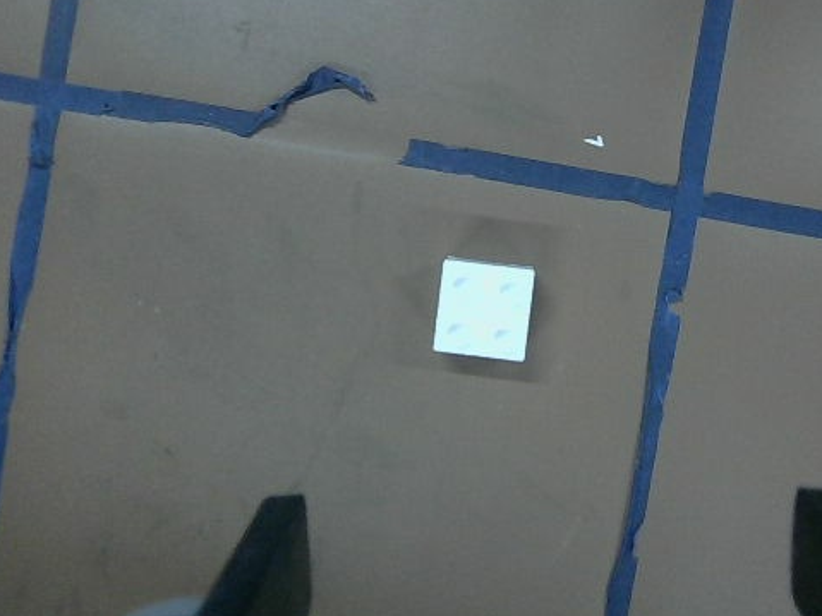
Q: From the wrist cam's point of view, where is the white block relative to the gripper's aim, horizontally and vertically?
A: Left by 13 mm / up by 20 mm.
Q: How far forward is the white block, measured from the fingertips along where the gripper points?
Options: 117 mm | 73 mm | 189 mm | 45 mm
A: 117 mm
